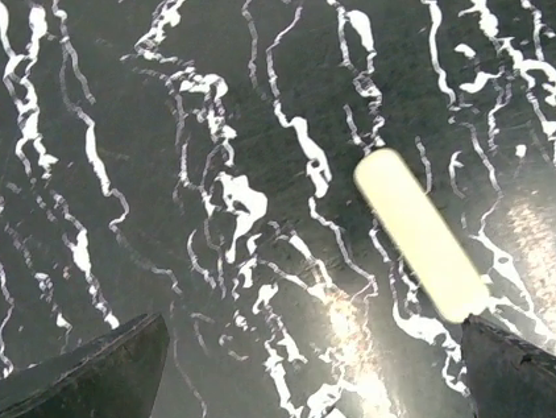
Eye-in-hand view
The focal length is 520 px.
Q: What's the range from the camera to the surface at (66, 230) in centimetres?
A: 37.5 centimetres.
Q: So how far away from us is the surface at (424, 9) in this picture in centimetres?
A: 31.4 centimetres.
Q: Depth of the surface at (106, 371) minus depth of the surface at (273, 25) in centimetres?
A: -23.1 centimetres.
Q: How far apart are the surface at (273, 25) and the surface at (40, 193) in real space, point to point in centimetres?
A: 20.2 centimetres.
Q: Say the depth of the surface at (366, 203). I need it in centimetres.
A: 32.2 centimetres.
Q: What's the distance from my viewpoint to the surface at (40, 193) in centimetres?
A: 38.1 centimetres.
